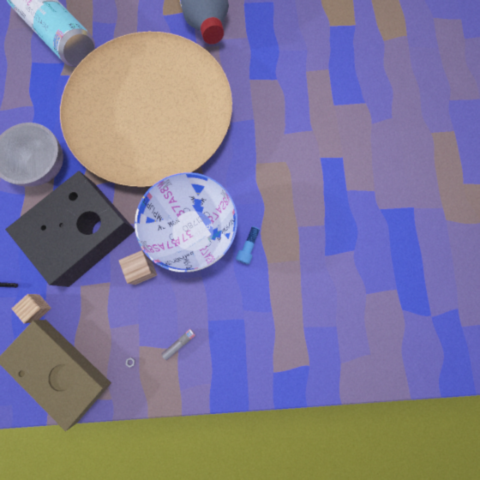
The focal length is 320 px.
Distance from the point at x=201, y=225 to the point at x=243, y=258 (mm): 72 mm
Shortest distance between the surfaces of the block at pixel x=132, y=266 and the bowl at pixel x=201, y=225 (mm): 14 mm
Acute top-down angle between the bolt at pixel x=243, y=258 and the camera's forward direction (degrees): 23°
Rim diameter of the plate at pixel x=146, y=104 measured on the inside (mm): 222 mm
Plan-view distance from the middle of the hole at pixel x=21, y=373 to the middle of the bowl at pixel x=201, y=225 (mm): 249 mm
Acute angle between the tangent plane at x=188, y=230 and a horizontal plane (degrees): 0°
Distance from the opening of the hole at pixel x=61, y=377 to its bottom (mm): 3 mm
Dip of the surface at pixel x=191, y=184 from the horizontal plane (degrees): 63°
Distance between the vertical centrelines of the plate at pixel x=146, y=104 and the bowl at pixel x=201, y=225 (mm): 174 mm
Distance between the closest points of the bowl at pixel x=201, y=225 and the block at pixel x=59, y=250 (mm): 19 mm
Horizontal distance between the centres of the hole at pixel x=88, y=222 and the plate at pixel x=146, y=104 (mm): 171 mm
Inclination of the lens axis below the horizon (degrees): 79°
